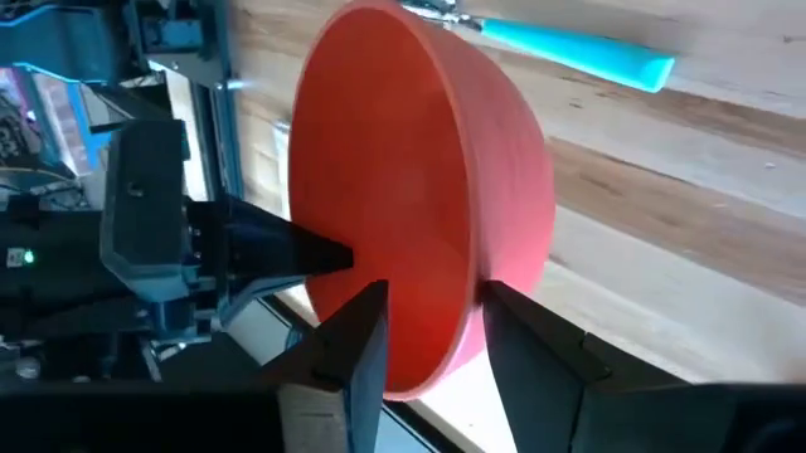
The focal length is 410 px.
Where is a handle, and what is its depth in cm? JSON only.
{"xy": [622, 62], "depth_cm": 21.3}
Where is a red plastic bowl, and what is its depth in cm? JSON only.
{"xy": [421, 165], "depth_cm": 20.6}
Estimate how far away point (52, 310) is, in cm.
16.2
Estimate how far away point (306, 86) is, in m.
0.192
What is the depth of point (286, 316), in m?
0.604
